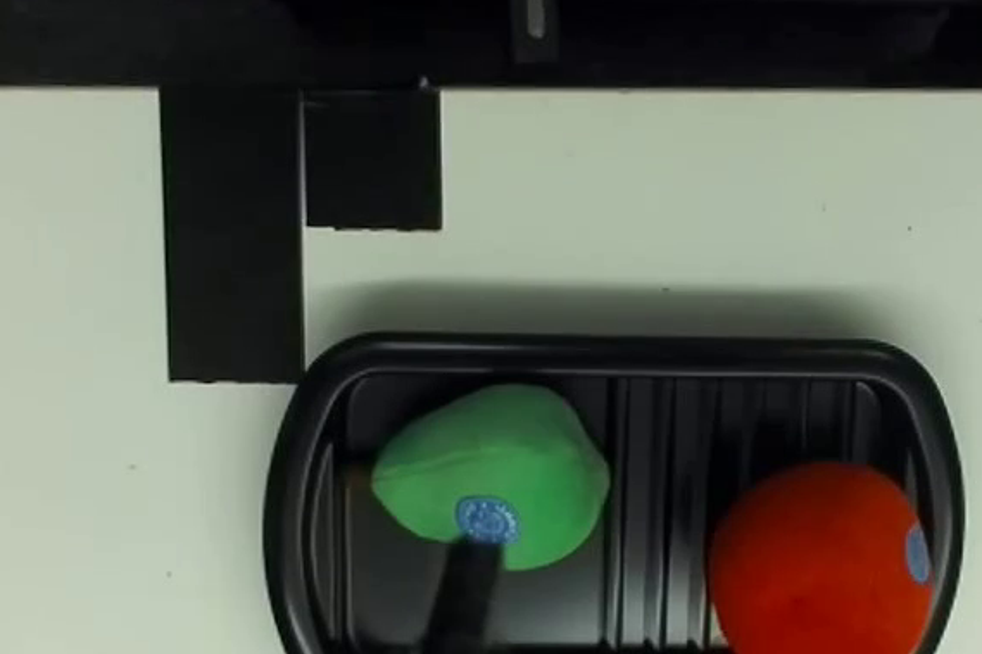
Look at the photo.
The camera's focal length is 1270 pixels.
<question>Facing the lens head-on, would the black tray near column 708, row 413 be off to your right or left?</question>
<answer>Left</answer>
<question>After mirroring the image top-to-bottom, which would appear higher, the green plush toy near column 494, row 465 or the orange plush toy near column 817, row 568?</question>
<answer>The orange plush toy</answer>
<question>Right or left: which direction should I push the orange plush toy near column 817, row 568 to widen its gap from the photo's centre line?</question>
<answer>Right</answer>
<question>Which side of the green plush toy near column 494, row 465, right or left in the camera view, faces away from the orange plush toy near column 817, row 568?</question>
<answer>Left</answer>
